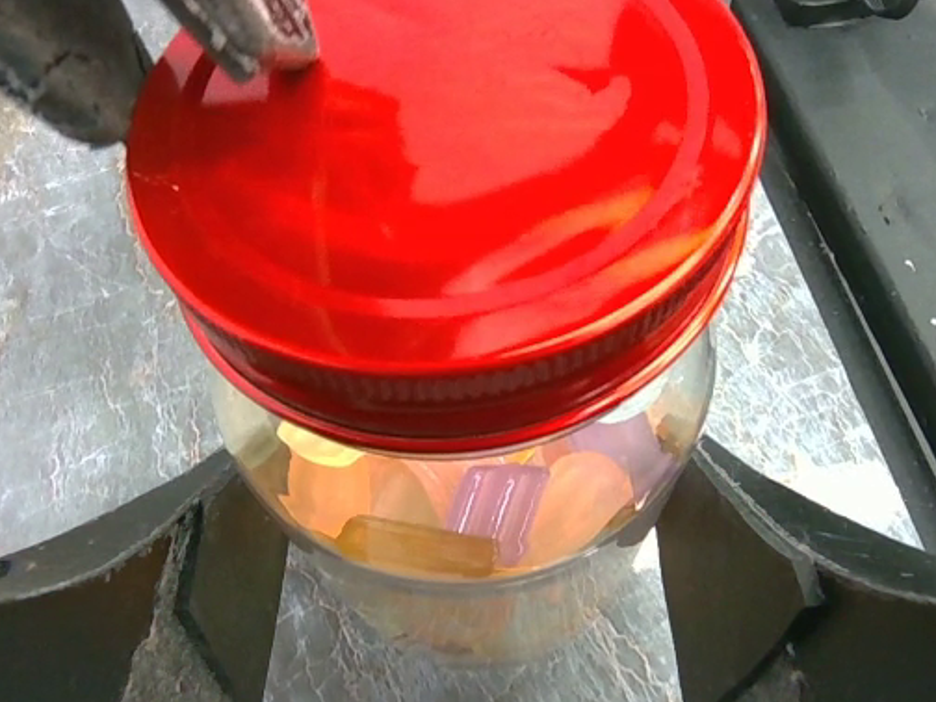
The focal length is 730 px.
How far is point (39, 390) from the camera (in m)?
0.210
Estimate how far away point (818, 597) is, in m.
0.076
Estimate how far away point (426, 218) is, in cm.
6.3
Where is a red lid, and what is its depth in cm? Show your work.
Pixel: (441, 240)
Edges: (129, 175), (754, 175)
Size in pixels = 754 - 129 = 625 px
True size ≈ 5.7 cm
Depth = focal length × true size / size in pixels = 730 × 5.7 / 625 = 6.7 cm
